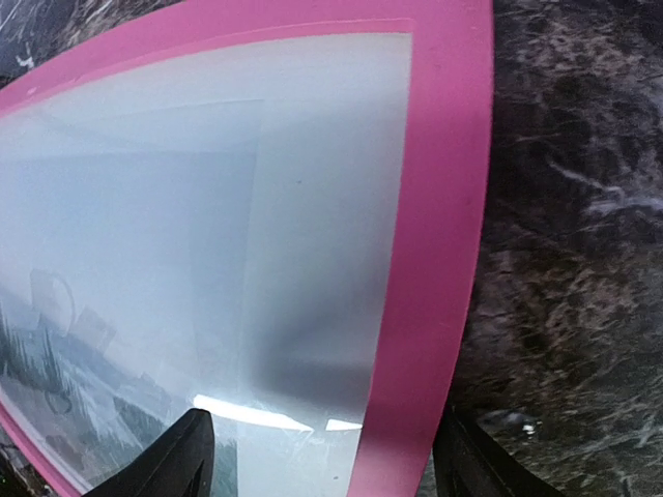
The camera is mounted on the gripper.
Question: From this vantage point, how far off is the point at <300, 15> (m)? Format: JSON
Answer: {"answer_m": 0.096}

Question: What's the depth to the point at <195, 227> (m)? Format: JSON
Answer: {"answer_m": 0.120}

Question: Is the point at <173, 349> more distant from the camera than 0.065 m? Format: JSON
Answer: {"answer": true}

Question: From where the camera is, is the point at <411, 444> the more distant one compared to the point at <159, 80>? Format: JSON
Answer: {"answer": false}

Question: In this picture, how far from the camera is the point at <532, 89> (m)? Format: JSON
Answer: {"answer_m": 0.082}

